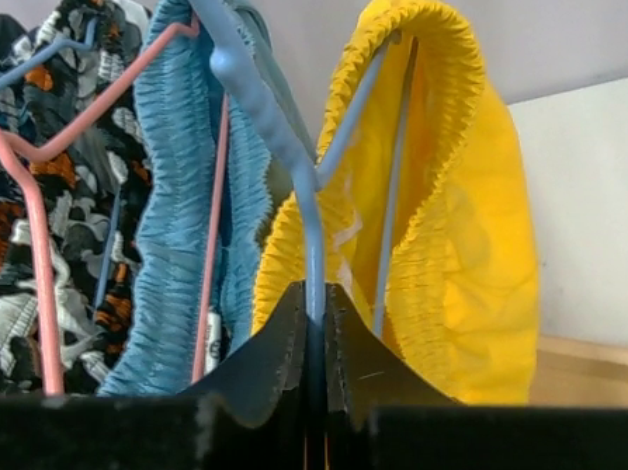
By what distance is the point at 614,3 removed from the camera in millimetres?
567

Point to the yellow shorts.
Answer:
(453, 202)

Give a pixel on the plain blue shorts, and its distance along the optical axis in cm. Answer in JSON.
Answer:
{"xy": [177, 216], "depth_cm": 24.1}

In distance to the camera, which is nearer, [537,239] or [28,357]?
[28,357]

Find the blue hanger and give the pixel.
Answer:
(252, 90)

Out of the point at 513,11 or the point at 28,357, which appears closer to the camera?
the point at 28,357

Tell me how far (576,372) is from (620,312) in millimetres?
100

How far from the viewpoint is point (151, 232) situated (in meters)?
0.236

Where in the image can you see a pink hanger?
[41, 271]

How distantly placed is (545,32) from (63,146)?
0.532 m

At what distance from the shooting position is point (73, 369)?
22.0 cm

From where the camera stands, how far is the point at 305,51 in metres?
0.593

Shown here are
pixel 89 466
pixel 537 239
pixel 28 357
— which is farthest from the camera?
pixel 537 239

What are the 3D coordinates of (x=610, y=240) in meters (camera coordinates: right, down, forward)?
(0.324, 0.004, 0.588)

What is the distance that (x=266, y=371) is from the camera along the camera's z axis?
0.291 ft

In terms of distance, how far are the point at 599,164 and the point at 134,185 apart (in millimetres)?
567

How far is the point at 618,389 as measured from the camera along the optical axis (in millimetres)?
476

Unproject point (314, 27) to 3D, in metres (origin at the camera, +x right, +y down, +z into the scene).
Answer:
(0.001, -0.217, 0.568)

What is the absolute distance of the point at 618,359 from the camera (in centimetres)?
48.6

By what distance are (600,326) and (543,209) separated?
0.153 metres

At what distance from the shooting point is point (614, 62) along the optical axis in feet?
2.076
